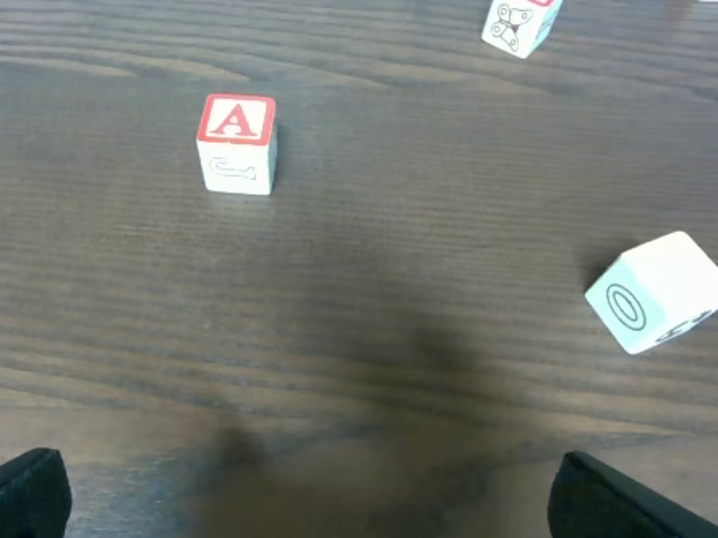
With respect to the cube at column 519, row 23, the block at column 663, row 289 is positioned to the right in the frame.
Pushing the cube at column 519, row 23 to the block at column 663, row 289 moves it, in depth from the camera, closer
For the cube at column 519, row 23 versus the block at column 663, row 289 in the camera frame, the vertical direction is up.
